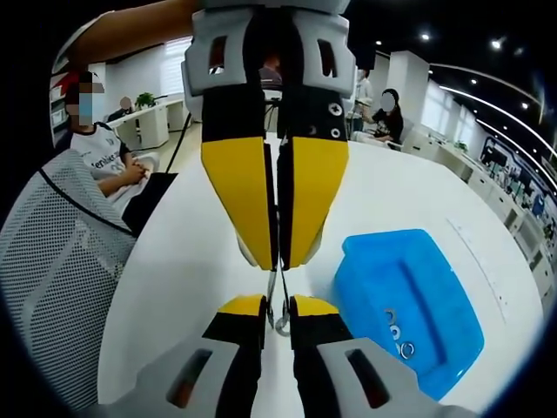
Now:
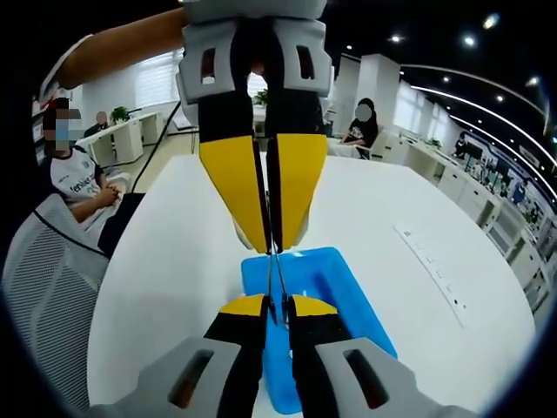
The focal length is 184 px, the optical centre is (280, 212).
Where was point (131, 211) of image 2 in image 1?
[160, 194]
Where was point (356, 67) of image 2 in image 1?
[385, 63]
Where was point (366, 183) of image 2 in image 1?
[415, 176]
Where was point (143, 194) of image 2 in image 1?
[173, 175]
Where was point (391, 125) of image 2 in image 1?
[419, 125]
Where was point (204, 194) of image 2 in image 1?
hidden
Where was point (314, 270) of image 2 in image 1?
[399, 256]
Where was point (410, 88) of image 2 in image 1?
[438, 88]
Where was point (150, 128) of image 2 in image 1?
[177, 114]
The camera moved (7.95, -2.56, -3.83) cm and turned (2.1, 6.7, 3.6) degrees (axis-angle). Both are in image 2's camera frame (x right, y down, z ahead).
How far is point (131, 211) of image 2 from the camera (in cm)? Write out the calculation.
Match in image 1: (160, 194)
Lens distortion: too large to triangulate
Estimated depth ~ 59.1 cm
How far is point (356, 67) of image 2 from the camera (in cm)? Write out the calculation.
Match in image 1: (385, 63)
Lens distortion: too large to triangulate
Estimated depth ~ 309.9 cm
